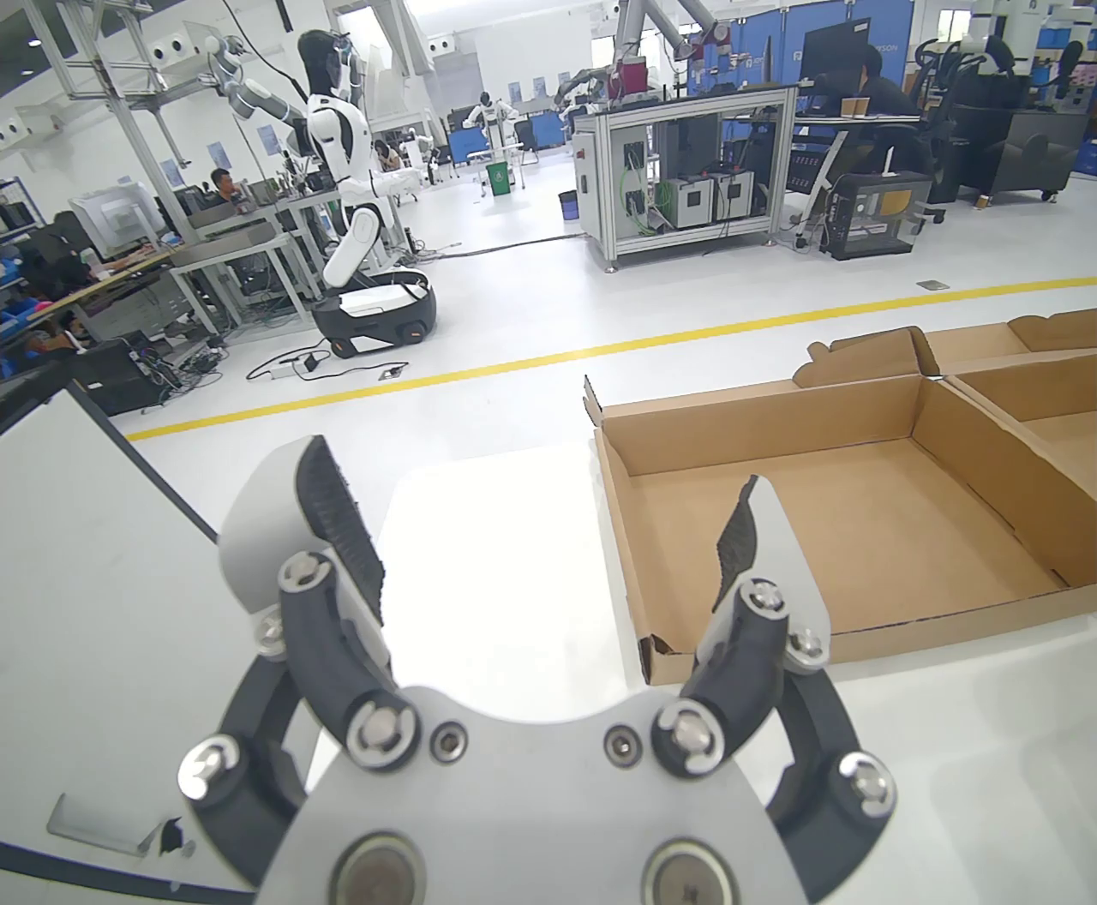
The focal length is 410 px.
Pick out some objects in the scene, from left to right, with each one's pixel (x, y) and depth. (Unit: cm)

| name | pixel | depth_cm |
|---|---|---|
| black computer tower | [109, 373] | 245.4 |
| white metal workbench | [283, 241] | 290.5 |
| white metal workbench | [295, 207] | 289.2 |
| white humanoid robot | [372, 303] | 230.4 |
| blue partition panel | [463, 142] | 597.6 |
| green trash bin | [498, 173] | 552.1 |
| white humanoid robot | [499, 117] | 556.2 |
| blue partition panel | [548, 130] | 564.0 |
| blue trash bin | [568, 200] | 406.7 |
| blue partition panel | [758, 29] | 238.0 |
| black computer monitor | [836, 50] | 206.6 |
| open cardboard box | [921, 516] | 32.5 |

